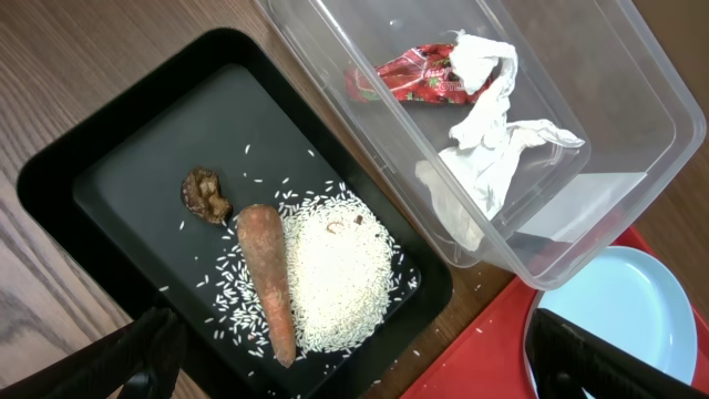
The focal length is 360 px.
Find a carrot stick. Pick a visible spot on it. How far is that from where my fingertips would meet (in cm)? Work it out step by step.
Where the fingertips would meet: at (351, 328), depth: about 9.5 cm
Carrot stick: at (269, 276), depth: about 26.3 cm
Forward = object depth - fingertip depth = 26.3 - 9.5 = 16.8 cm
Right of the fingertips: about -6.1 cm
Down from the fingertips: about 2.2 cm
Total distance = sqrt(forward^2 + right^2 + down^2) = sqrt(16.8^2 + (-6.1)^2 + 2.2^2) = 18.0 cm
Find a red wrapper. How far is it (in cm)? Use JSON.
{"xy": [415, 75], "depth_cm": 30.5}
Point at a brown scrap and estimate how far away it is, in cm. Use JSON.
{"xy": [205, 194], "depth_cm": 26.4}
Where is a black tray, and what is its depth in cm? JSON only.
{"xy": [67, 190], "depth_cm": 26.2}
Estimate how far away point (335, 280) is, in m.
0.30
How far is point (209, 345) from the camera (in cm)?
27.8
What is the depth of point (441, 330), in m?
0.32
